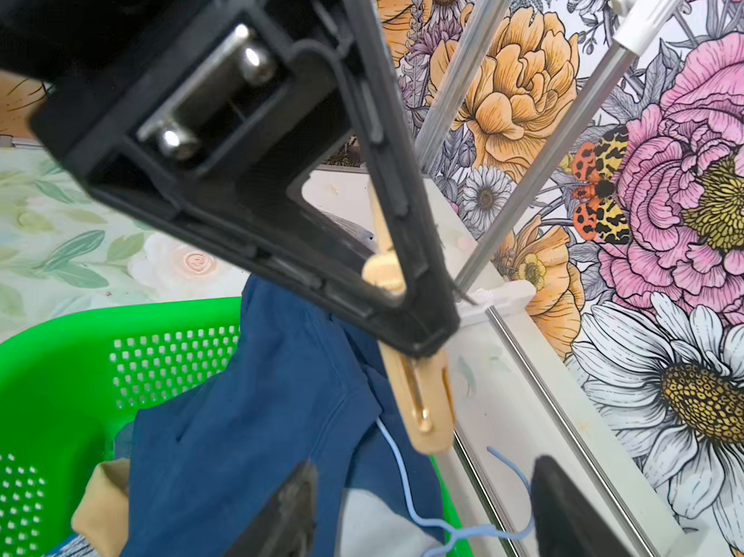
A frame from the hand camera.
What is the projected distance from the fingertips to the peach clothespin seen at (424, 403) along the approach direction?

13 millimetres

